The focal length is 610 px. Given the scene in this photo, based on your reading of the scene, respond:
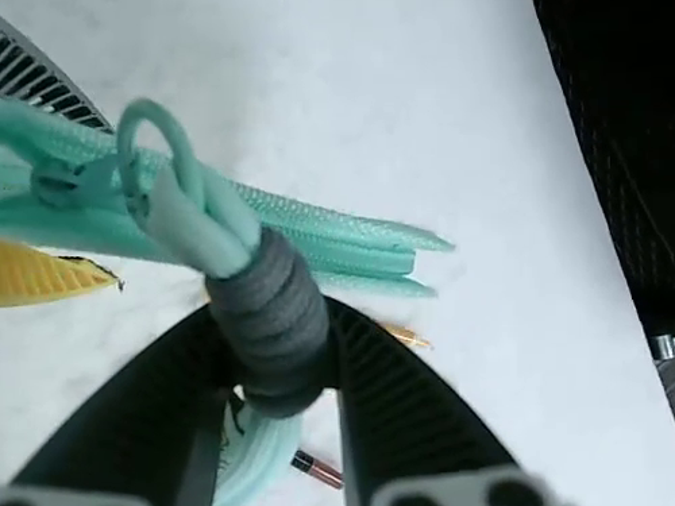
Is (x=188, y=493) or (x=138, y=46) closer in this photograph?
(x=188, y=493)

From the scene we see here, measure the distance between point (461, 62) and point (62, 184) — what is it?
39.3 cm

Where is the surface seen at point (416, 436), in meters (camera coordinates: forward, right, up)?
(0.096, 0.012, -0.028)

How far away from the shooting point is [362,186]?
0.407m

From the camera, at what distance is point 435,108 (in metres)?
0.445

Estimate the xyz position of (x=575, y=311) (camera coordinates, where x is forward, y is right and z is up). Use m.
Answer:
(0.480, 0.185, -0.045)

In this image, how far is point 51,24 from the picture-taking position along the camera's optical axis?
12.86 inches

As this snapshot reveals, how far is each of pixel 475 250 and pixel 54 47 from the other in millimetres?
301

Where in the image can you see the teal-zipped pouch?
[308,226]

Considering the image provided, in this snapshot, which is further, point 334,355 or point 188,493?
point 334,355

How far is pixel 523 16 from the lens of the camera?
0.500 m

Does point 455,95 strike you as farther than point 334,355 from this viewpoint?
Yes

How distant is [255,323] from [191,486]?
0.100 ft

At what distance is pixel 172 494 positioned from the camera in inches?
3.31

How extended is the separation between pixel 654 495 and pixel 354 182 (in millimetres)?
348

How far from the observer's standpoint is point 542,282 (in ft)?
1.536

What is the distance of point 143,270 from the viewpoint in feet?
1.093

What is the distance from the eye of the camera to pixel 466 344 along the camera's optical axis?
1.406 ft
